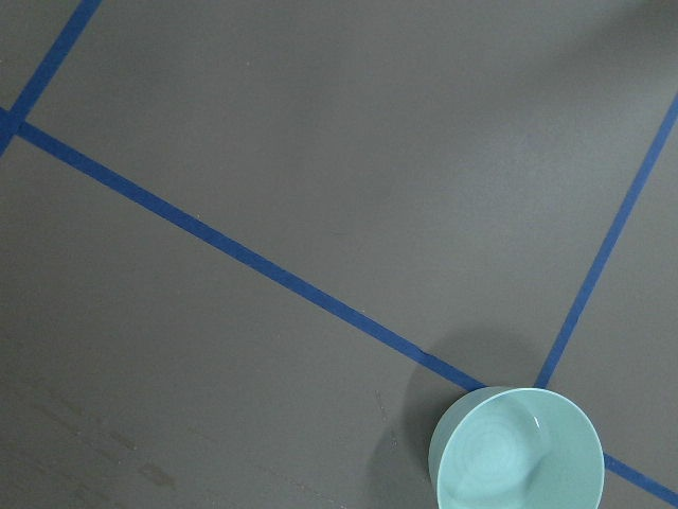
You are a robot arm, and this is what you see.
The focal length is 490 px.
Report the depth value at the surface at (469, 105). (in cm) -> 35.7 cm
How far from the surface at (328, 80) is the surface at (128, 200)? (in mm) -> 156 mm
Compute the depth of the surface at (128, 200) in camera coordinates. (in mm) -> 315 mm
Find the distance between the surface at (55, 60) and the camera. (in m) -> 0.307 m
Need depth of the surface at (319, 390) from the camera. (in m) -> 0.339 m
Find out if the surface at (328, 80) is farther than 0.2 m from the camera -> yes
